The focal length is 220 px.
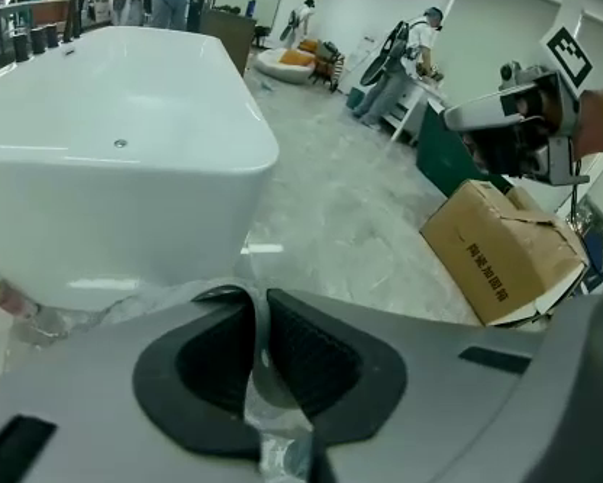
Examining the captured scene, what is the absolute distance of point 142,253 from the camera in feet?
1.104

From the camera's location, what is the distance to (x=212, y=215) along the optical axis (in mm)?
319

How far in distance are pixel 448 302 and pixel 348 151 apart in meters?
1.461

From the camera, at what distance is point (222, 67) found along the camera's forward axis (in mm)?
557

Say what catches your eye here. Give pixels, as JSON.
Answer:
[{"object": "tub", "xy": [109, 151]}]

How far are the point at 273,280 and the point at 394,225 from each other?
3.315 feet

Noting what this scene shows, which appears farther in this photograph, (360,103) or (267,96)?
(360,103)

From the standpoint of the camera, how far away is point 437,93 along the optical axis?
2.285m

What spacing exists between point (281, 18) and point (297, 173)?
5228 mm

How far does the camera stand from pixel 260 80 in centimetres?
248.0

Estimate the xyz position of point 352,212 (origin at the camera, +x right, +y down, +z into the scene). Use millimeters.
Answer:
(326, -175, 1392)

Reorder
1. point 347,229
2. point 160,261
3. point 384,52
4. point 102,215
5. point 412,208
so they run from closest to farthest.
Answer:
point 102,215 → point 160,261 → point 347,229 → point 412,208 → point 384,52

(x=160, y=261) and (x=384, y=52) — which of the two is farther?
(x=384, y=52)

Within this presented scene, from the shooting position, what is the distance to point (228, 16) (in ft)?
4.006

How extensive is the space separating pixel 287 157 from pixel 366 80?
1.884 m

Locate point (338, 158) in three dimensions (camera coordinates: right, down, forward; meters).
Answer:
(0.330, -0.683, 1.776)

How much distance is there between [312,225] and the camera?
1.169 m

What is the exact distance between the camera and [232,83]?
48.0cm
